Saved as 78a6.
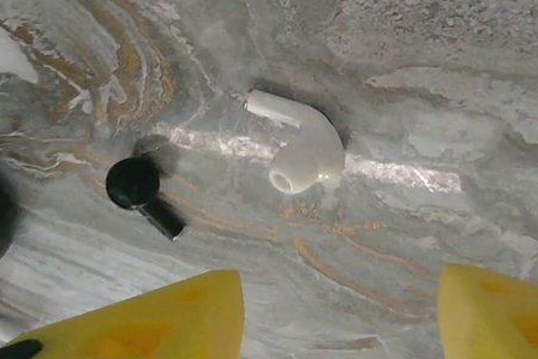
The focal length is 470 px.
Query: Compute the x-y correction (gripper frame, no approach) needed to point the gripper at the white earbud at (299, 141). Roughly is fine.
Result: 1 cm to the left, then 1 cm up
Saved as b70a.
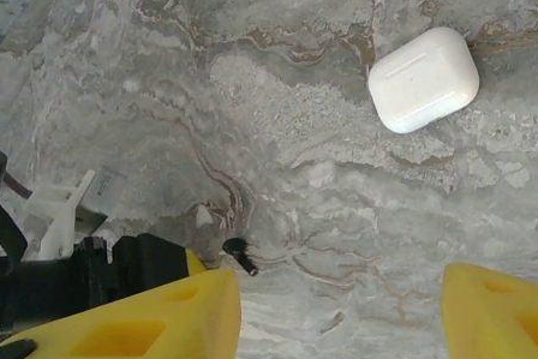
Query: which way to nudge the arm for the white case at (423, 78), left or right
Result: right
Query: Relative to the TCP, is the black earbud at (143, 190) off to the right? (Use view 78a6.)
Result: no
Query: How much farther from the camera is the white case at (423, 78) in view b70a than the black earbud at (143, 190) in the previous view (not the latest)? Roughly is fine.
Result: 10 cm
